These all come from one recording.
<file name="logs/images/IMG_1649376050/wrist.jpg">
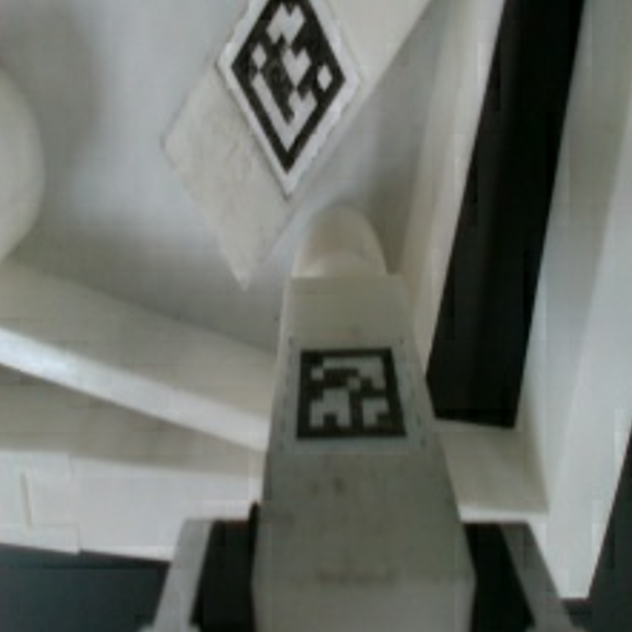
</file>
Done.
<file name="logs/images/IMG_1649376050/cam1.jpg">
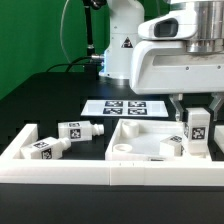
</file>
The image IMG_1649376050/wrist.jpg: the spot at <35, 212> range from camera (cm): 14.5
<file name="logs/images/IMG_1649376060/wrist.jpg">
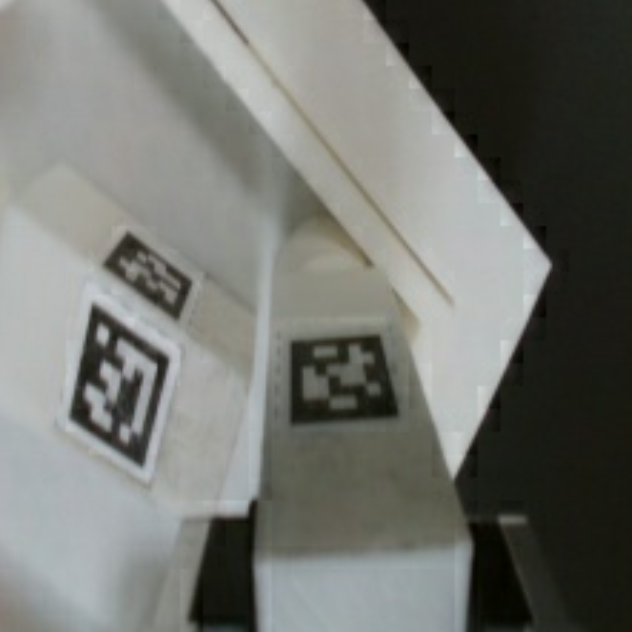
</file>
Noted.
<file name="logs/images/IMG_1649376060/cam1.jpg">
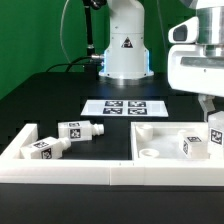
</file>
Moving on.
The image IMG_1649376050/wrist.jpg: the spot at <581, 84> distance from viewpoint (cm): 13.4
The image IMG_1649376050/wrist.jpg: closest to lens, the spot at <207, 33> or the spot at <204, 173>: spot at <204, 173>
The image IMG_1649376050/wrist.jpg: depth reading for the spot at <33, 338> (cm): 14.0
